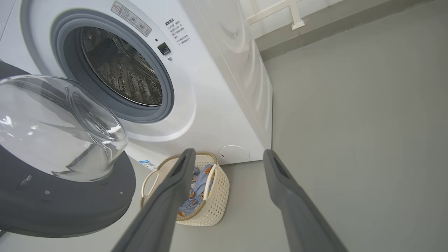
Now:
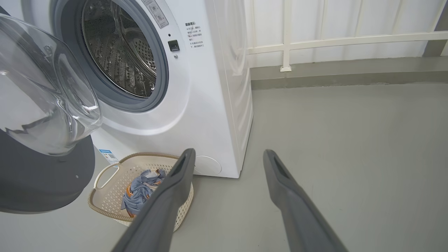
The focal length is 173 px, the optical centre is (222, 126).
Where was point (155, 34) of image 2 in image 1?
[144, 44]
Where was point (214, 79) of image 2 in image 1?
[212, 69]
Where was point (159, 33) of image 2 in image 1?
[147, 41]
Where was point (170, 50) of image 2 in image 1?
[162, 54]
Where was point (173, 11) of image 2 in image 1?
[149, 15]
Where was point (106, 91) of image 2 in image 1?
[126, 110]
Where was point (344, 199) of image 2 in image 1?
[393, 156]
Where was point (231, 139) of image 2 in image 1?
[250, 123]
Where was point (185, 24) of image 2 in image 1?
[165, 24]
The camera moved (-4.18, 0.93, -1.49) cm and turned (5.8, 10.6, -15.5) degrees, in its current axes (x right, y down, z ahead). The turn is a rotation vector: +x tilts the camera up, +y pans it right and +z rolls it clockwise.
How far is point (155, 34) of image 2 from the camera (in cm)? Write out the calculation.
Same point in image 1: (144, 44)
Lens distortion: small
Corrected for the turn = (144, 44) rotated by (-5.8, -10.6, 15.5) degrees = (132, 35)
Shift in x = 132 - 155 = -23 px
Pixels from centre = 132 - 222 = -90 px
Depth = (focal length · move right - pixels from centre · move ahead) / shift = (173 · (-4.18) - (-90) · (-1.49)) / (-23) = (-723.14 - 134.1) / (-23) = -857.24 / (-23) = 37.3 cm
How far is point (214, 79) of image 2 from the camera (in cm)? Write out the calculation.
Same point in image 1: (212, 69)
Lens distortion: small
Corrected for the turn = (212, 69) rotated by (-5.8, -10.6, 15.5) degrees = (194, 82)
Shift in x = 194 - 214 = -20 px
Pixels from centre = 194 - 222 = -28 px
Depth = (focal length · move right - pixels from centre · move ahead) / shift = (173 · (-4.18) - (-28) · (-1.49)) / (-20) = (-723.14 - 41.72) / (-20) = -764.86 / (-20) = 38.2 cm
